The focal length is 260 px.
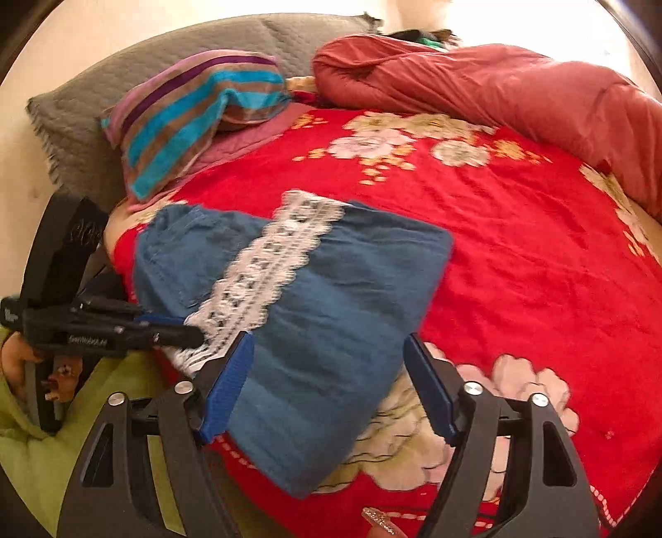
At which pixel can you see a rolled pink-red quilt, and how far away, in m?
(496, 87), 0.360 m

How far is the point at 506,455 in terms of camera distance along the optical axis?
89mm

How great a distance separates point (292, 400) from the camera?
140 mm

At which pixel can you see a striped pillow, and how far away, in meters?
(190, 111), 0.481 meters

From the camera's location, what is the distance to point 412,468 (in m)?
0.103

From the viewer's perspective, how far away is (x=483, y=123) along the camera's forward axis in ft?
1.412

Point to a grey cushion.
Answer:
(103, 91)

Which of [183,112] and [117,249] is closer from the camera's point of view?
[117,249]

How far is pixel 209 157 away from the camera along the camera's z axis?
589 millimetres

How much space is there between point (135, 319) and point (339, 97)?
2.682 feet

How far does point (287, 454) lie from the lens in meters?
0.113

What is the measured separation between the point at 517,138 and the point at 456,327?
0.488m

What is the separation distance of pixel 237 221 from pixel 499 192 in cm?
34.3

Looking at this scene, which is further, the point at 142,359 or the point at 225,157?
the point at 225,157

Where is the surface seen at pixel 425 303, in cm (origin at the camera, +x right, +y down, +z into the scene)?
(6.8, 2.2, 17.1)

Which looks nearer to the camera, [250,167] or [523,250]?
[523,250]

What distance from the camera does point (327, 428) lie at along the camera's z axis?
12.5 cm

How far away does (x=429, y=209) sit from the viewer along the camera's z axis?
268 mm

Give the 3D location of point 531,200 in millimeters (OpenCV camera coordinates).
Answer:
(275, -97, 252)

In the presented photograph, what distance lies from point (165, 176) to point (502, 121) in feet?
2.657
